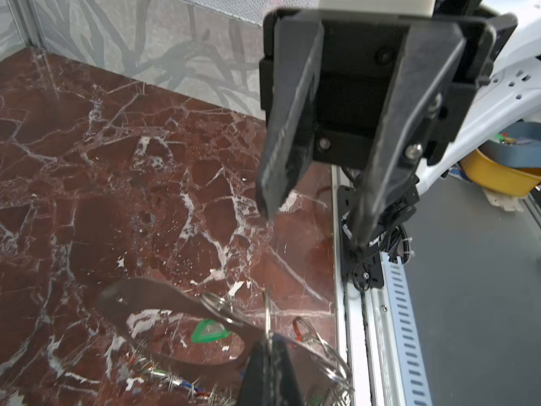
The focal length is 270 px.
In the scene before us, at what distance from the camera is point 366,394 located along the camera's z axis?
13.88 inches

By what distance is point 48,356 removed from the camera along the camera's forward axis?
0.967 ft

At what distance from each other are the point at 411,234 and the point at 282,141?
0.533m

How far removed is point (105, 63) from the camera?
67.5cm

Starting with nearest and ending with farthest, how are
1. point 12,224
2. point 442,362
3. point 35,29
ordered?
point 12,224 < point 442,362 < point 35,29

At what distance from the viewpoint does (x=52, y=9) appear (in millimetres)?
605

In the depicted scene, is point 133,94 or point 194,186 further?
point 133,94

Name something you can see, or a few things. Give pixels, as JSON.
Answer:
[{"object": "keyring", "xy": [221, 309]}]

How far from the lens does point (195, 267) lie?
395 millimetres

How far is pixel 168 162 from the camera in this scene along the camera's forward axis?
50.2 centimetres

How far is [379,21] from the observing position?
11.8 cm

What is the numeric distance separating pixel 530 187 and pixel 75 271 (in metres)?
0.907

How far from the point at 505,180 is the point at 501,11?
0.538 m

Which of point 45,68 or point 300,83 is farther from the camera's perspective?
point 45,68

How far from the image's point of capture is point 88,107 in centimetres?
53.4

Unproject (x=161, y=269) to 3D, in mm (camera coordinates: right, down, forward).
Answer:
(-150, 85, 381)

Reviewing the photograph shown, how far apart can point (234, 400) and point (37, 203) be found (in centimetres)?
36.7

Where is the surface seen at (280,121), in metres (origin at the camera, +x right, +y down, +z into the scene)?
(0.003, -0.026, 0.095)
